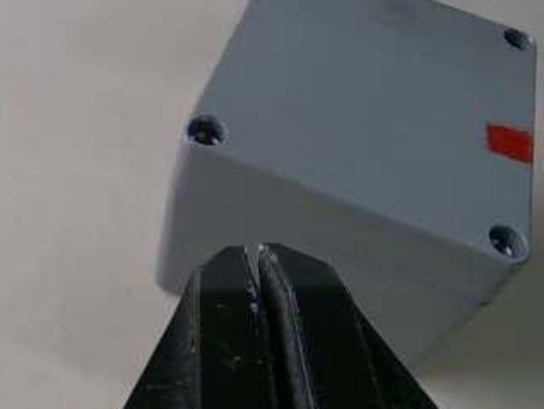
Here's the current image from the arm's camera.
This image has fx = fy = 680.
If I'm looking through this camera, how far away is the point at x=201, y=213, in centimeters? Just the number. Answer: 14.5
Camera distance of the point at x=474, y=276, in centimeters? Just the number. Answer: 13.9
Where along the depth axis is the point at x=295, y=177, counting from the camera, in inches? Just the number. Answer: 5.2
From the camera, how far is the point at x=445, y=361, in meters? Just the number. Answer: 0.178
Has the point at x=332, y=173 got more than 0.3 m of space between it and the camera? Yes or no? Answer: no
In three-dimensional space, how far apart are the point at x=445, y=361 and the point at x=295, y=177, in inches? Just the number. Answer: 3.0
